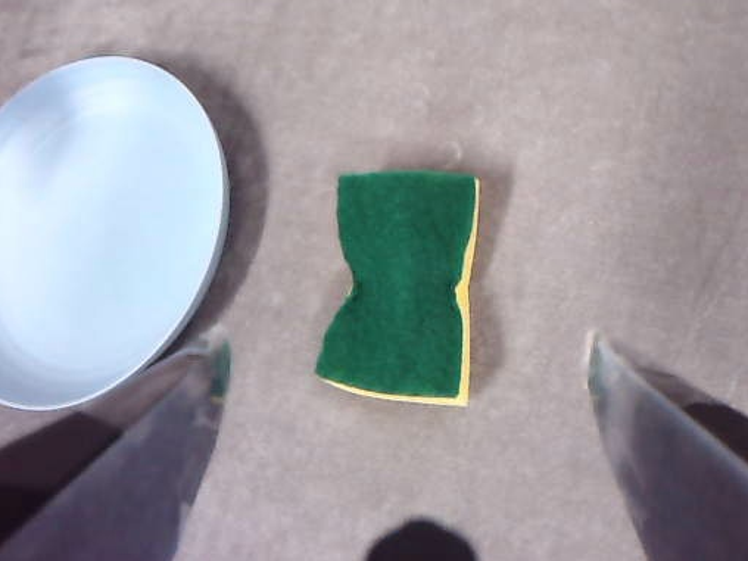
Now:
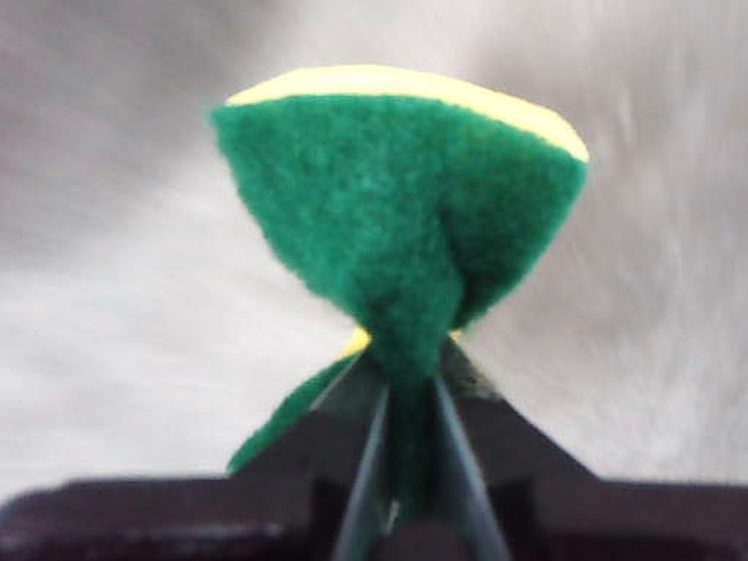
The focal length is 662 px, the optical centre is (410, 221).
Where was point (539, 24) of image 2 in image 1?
[388, 117]
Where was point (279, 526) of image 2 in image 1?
on the gripper
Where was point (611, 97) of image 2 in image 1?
[438, 144]
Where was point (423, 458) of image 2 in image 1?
on the gripper
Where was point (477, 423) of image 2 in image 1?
on the gripper
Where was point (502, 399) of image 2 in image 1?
on the gripper
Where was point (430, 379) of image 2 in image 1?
on the gripper
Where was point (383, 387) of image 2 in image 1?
on the gripper
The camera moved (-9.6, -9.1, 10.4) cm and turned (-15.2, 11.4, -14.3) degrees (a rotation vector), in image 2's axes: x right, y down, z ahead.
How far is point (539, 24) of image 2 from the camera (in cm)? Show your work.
Match in image 1: (388, 117)
Lens distortion: small
Without the rotation = (388, 117) rotated by (15.2, -11.4, 14.3) degrees = (300, -99)
Shift in x = 300 − 539 = -239 px
Pixels from centre = 300 − 410 = -110 px
Depth = (focal length × move right − pixels from centre × move ahead) ÷ shift = (662 × (-9.6) − (-110) × 10.4) ÷ (-239) = (-6355.2 − (-1144)) ÷ (-239) = -5211.2 ÷ (-239) = 21.8 cm
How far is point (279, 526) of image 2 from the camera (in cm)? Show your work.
Match in image 1: it moves with the camera, so can't triangulate
Depth by eye ≈ 5.3 cm
